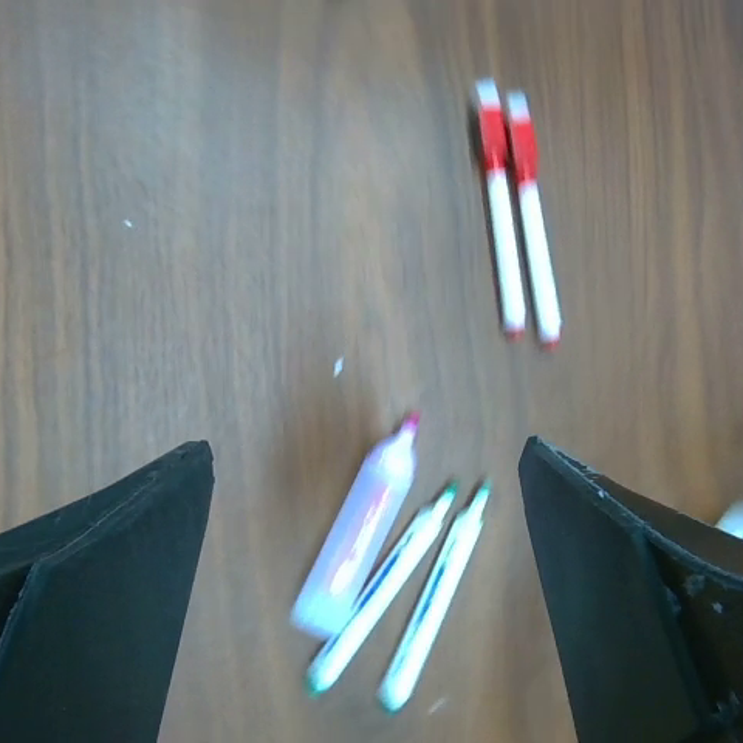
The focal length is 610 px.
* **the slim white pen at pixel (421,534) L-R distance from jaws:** 2.4 cm to the right.
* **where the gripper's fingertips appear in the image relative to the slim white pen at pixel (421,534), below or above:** Above.
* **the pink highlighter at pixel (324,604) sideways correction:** 1.8 cm to the left.
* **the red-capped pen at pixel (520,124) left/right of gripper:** Right.
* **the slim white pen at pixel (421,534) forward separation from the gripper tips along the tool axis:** 3.9 cm.
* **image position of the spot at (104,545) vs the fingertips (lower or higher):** Lower.
